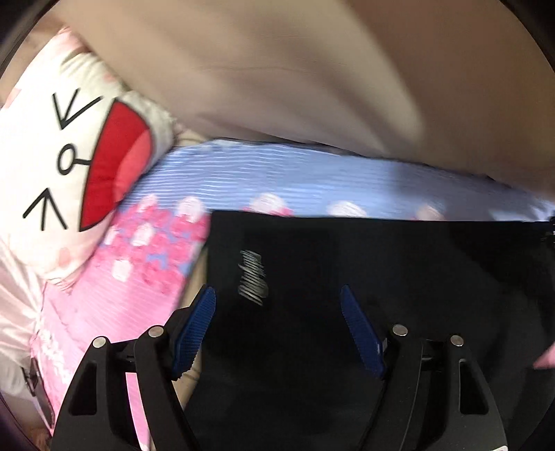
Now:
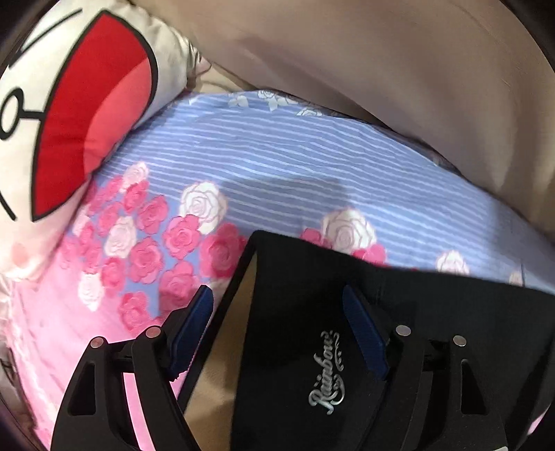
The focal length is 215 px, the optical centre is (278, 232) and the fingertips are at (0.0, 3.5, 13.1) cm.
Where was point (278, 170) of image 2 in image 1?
[231, 182]
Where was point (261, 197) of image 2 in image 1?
[222, 198]
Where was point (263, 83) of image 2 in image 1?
[218, 135]
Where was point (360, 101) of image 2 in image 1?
[270, 131]
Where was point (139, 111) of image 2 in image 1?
[145, 162]
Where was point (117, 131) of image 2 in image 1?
[133, 175]
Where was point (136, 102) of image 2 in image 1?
[143, 156]
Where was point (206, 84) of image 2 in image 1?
[184, 140]
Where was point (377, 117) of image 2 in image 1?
[285, 138]
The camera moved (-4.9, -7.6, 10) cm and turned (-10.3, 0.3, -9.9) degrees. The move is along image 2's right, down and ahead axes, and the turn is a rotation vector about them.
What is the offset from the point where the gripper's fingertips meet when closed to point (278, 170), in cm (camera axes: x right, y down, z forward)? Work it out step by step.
Same point in image 1: (231, 182)
Lens distortion: small
With the camera's turn undone = (231, 182) rotated by (10.3, -0.3, 9.9) degrees = (240, 131)
Disparity in y = 131 - 170 = -39 px
Pixels from centre = 131 - 232 = -101 px
Depth = (focal length * move down - pixels from centre * move ahead) / disparity = (215 * (-7.6) - (-101) * 10) / (-39) = (-1634 - (-1010)) / (-39) = -624 / (-39) = 16.0 cm
Right of the camera = (x - centre x) * depth / focal length = (278 - 278) * 16.0 / 215 = 0.0 cm
Down from the camera = (y - centre y) * depth / focal length = (170 - 232) * 16.0 / 215 = -4.6 cm
Offset = (right, down, depth) - fingertips = (0.0, -4.6, 16.0) - (0.0, 3.5, 13.1) = (0.0, -8.1, 2.9) cm
Between the fingers? no
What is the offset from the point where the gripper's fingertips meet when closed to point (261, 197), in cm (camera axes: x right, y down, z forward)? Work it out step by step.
Same point in image 1: (222, 198)
Lens distortion: small
With the camera's turn undone = (222, 198) rotated by (10.3, -0.3, 9.9) degrees = (228, 147)
Disparity in y = 147 - 197 = -50 px
Pixels from centre = 147 - 232 = -85 px
Depth = (focal length * move down - pixels from centre * move ahead) / disparity = (215 * (-7.6) - (-85) * 10) / (-50) = (-1634 - (-850)) / (-50) = -784 / (-50) = 15.7 cm
Right of the camera = (x - centre x) * depth / focal length = (261 - 278) * 15.7 / 215 = -1.2 cm
Down from the camera = (y - centre y) * depth / focal length = (197 - 232) * 15.7 / 215 = -2.6 cm
Offset = (right, down, depth) - fingertips = (-1.2, -2.6, 15.7) - (0.0, 3.5, 13.1) = (-1.2, -6.1, 2.6) cm
Between the fingers? no
